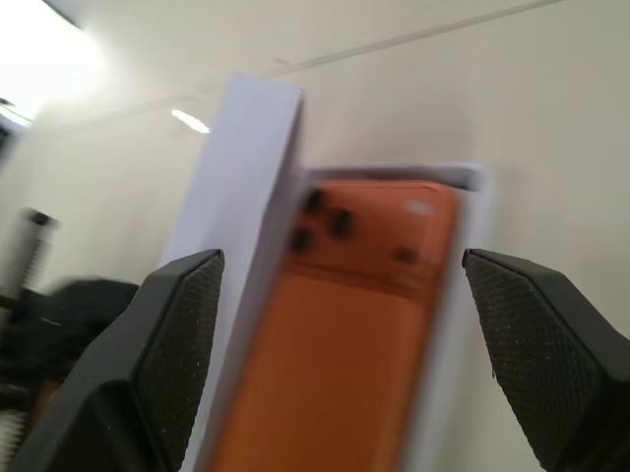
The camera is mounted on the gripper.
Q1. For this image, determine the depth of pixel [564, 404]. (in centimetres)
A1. The camera is 6.3 centimetres from pixel [564, 404].

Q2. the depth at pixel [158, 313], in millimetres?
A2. Close to 65 millimetres.

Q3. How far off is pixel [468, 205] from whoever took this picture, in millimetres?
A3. The depth is 162 millimetres.

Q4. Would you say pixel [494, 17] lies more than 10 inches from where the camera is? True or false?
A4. False.

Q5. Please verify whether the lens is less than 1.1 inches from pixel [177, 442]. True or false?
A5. False.

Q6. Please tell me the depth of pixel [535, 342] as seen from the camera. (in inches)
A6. 2.8 inches, roughly.

